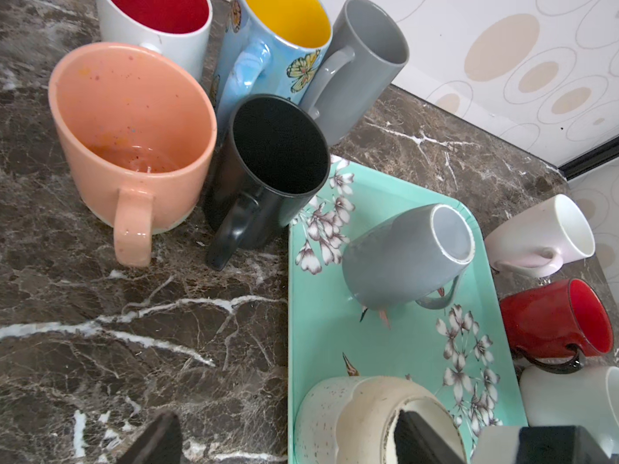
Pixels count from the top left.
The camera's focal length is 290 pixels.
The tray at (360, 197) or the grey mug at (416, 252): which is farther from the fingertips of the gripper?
tray

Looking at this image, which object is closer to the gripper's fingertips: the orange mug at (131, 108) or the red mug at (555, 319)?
orange mug

